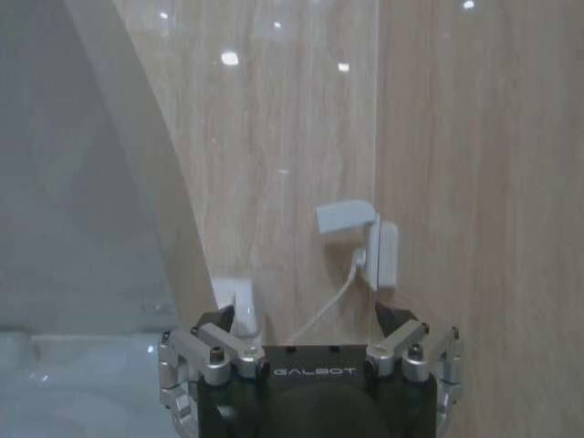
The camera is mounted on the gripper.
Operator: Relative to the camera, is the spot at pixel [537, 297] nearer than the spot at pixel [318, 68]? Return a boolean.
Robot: True
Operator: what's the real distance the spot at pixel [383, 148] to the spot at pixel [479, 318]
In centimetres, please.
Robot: 37.3 centimeters.
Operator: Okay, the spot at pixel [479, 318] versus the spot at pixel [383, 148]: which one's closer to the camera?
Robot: The spot at pixel [479, 318].
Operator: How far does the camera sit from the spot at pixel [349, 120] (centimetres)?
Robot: 68.5 centimeters.
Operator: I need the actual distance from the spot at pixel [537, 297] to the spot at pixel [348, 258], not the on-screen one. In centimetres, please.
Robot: 42.9 centimeters.
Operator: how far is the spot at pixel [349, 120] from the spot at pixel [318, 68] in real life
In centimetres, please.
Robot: 11.6 centimeters.
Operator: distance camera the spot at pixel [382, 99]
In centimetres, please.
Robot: 65.1 centimeters.
